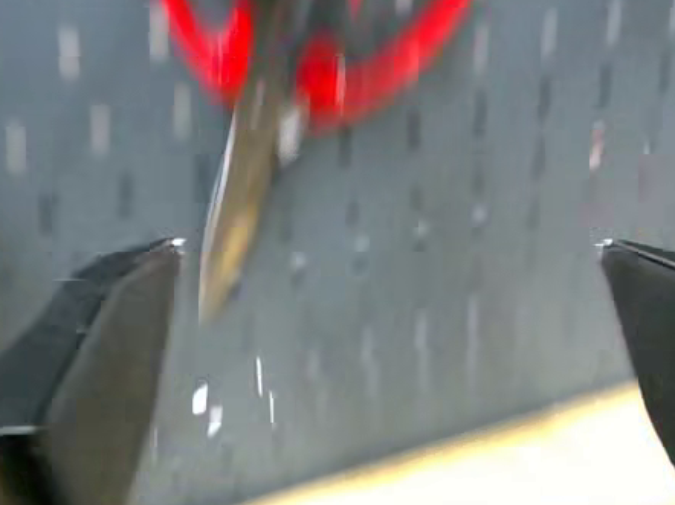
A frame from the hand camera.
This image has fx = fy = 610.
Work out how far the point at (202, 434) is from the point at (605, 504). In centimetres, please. 19 centimeters
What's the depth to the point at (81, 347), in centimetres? 7 centimeters
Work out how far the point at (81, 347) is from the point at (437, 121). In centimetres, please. 16 centimeters
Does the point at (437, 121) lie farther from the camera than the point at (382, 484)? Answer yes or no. no
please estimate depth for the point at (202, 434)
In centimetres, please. 27 centimeters
